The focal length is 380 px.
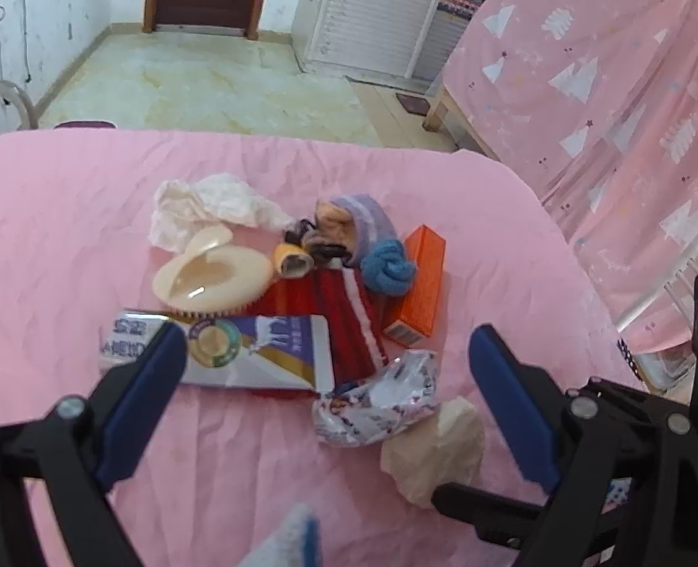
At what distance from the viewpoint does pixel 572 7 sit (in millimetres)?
1145

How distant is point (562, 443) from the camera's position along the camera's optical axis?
6.9cm

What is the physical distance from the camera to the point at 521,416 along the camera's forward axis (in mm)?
82

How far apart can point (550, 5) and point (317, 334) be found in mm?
1917

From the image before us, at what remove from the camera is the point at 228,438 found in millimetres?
168

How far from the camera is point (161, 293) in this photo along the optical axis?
0.580 feet

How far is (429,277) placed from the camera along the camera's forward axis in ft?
0.81

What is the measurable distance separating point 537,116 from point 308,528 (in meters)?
1.72

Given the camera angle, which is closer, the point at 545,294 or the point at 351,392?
the point at 351,392

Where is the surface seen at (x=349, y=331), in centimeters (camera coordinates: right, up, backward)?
(0.0, -2.7, -20.9)

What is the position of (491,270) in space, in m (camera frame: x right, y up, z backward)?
(0.119, 0.008, -0.304)

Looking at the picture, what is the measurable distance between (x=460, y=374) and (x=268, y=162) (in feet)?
0.74

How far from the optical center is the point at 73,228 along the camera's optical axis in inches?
8.09

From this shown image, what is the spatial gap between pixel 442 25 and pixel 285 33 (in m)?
1.21

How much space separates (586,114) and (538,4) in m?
0.66

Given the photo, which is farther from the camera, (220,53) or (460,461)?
(220,53)

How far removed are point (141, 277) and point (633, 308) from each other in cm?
87.5

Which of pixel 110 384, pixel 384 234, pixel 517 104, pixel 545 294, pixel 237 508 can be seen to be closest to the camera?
pixel 110 384

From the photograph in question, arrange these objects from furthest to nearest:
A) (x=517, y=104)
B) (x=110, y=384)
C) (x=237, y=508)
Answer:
(x=517, y=104), (x=237, y=508), (x=110, y=384)

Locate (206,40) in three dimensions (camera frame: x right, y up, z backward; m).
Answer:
(-1.026, 1.728, -2.204)

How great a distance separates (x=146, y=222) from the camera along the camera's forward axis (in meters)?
0.23

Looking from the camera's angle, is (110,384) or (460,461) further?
(460,461)

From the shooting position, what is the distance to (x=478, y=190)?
37.5cm
